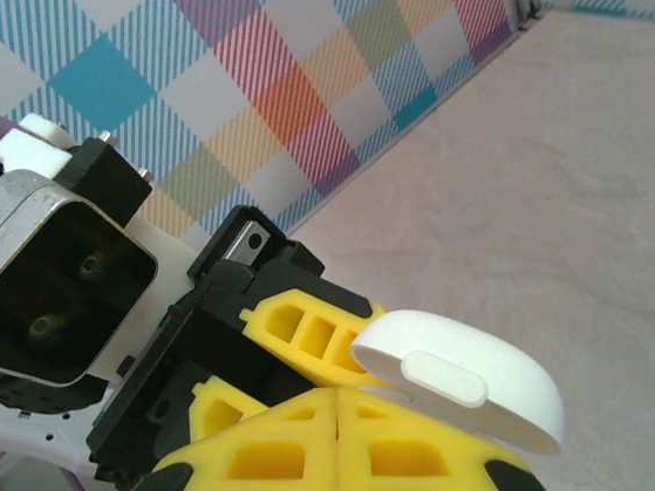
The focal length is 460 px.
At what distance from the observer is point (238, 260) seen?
6.61 inches

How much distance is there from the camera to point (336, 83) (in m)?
0.687

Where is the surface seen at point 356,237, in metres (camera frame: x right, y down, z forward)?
(0.039, -0.011, 0.609)

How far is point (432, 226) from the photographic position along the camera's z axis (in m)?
0.554

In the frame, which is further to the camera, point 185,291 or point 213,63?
point 213,63

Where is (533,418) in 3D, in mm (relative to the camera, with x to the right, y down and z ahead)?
(37, 31, 83)

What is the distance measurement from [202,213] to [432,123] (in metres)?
0.367

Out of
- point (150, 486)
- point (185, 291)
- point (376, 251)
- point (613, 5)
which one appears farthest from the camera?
point (613, 5)

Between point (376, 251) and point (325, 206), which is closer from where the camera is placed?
point (376, 251)

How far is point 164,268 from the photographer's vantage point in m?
0.155

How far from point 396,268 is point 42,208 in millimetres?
467

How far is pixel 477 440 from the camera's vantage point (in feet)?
0.224

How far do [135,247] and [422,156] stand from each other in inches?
22.20

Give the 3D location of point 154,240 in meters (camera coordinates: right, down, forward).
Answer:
(-0.057, -0.002, 0.151)

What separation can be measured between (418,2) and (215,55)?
0.322 metres

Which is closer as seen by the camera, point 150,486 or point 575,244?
point 150,486

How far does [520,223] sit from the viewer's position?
0.494 m

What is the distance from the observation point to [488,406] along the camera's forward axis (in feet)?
0.284

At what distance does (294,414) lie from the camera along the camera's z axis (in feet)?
0.260

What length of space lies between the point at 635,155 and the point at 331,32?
1.364 ft

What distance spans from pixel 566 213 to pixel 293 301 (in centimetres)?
42.8

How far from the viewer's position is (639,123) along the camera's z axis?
493 mm

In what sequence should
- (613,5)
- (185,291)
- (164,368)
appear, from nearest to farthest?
1. (164,368)
2. (185,291)
3. (613,5)
